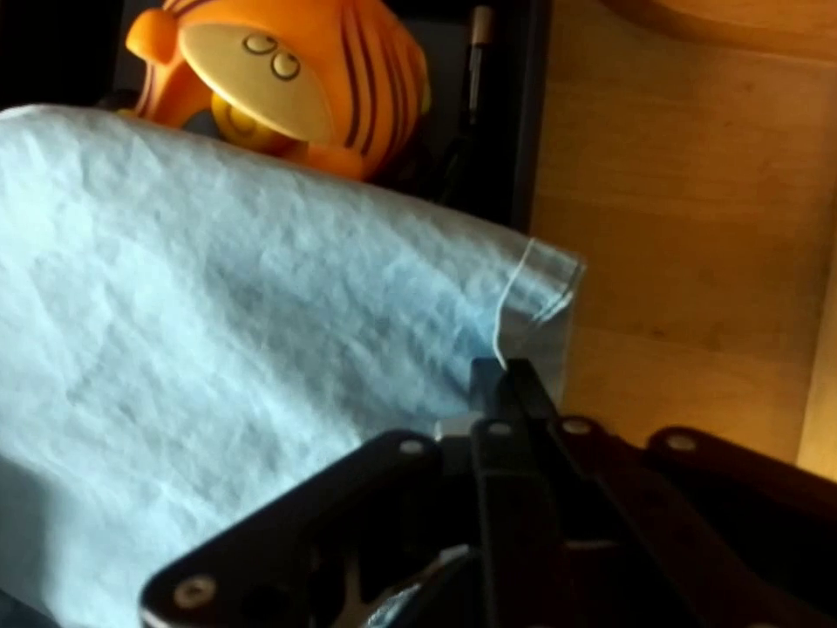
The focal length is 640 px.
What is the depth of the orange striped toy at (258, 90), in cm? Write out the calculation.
True size: about 8.0 cm
Opposite edges: (142, 90), (430, 90)
Size in the image = 430 - 142 = 288 px
Distance = focal length * true size / size in the image = 640 * 8.0 / 288 = 17.8 cm
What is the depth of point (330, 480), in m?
0.109
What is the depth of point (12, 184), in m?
0.161
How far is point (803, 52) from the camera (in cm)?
22.6
